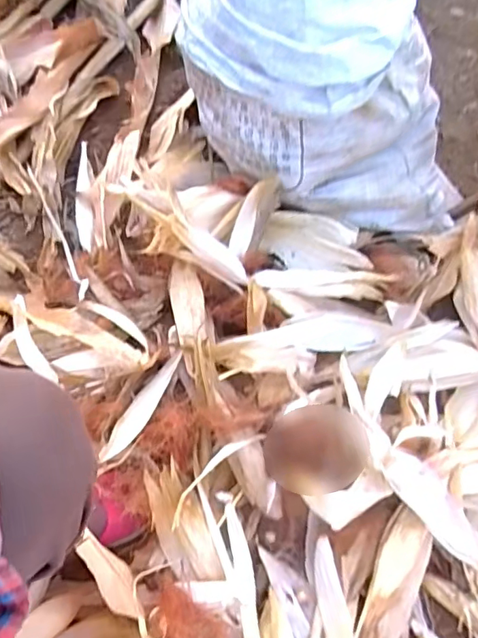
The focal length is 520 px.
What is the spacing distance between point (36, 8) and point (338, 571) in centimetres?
119.1

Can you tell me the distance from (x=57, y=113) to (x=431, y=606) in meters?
1.055

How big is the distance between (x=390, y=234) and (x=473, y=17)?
0.900 meters

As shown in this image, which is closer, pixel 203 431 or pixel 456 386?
pixel 203 431

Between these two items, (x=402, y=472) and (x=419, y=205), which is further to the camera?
(x=419, y=205)

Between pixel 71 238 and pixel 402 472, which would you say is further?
pixel 71 238

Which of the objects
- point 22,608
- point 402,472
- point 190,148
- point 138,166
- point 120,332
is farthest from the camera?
point 190,148

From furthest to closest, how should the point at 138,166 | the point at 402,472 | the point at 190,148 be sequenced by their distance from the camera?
the point at 190,148
the point at 138,166
the point at 402,472

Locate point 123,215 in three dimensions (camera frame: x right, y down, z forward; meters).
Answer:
(-0.211, -0.184, 0.946)

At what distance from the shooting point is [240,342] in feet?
2.459

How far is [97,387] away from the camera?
72.5 cm

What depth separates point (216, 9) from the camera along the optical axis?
0.725 m

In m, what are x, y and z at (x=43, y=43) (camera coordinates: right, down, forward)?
(-0.397, -0.550, 1.069)

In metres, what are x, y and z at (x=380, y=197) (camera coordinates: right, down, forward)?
(0.235, -0.200, 0.910)

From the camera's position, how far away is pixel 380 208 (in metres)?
0.916

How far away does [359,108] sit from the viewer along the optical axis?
78.0 cm

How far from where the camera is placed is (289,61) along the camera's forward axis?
2.329 ft

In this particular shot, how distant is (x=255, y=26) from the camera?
27.37 inches

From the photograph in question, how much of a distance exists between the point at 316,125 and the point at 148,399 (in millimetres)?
457

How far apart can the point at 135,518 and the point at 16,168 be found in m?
0.608

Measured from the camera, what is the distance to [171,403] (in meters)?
0.708

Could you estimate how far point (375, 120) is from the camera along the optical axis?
788mm

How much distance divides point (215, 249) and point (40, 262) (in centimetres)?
28.5
